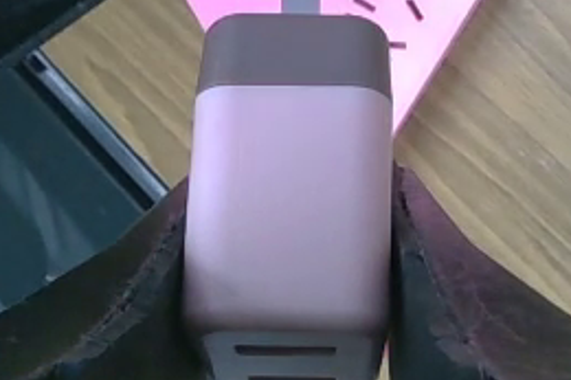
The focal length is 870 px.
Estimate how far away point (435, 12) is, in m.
0.26
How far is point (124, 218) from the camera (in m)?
0.40
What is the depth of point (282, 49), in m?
0.12
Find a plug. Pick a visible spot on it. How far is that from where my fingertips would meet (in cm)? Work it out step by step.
Where the fingertips would meet: pixel (300, 186), depth ≈ 14.9 cm
Plug: pixel (286, 304), depth ≈ 10.3 cm
Forward = object depth - fingertip depth = 10.3 - 14.9 = -4.6 cm
Right of the fingertips ≈ 0.0 cm
Down from the fingertips ≈ 0.8 cm
Straight-line distance = sqrt(forward^2 + right^2 + down^2) = sqrt((-4.6)^2 + 0.0^2 + 0.8^2) = 4.7 cm
